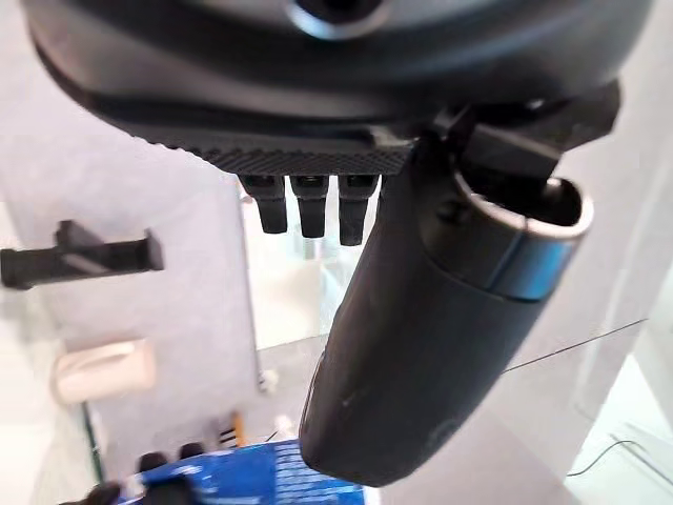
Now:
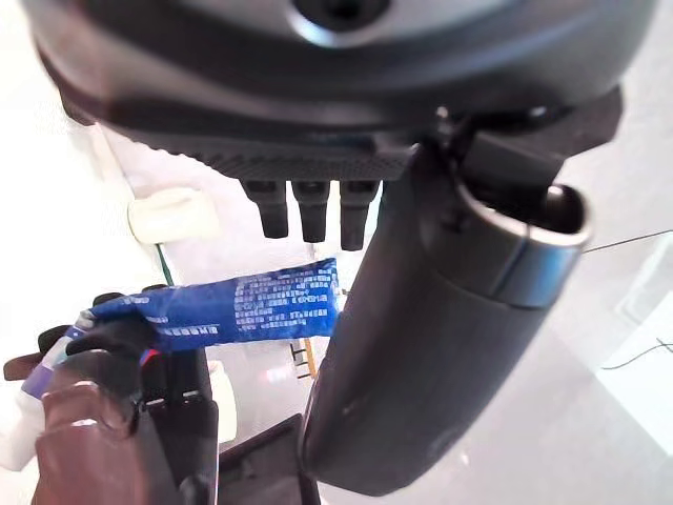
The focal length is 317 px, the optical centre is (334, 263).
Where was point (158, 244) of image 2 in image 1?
moved
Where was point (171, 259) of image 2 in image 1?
moved
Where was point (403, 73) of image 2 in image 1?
on the gripper
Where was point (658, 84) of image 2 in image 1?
out of view
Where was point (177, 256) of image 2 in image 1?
moved
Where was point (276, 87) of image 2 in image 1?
on the gripper
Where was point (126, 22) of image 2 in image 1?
on the gripper
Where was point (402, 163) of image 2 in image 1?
on the gripper
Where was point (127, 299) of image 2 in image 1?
moved
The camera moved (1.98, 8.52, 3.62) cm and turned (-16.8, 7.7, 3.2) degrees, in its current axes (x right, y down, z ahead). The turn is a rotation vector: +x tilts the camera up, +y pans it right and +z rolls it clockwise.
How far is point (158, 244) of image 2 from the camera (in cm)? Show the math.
Match in image 1: it moved, so can't triangulate
Estimated depth ≈ 4.8 cm
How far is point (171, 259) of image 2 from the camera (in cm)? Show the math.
Match in image 1: it moved, so can't triangulate
Estimated depth ≈ 5.0 cm
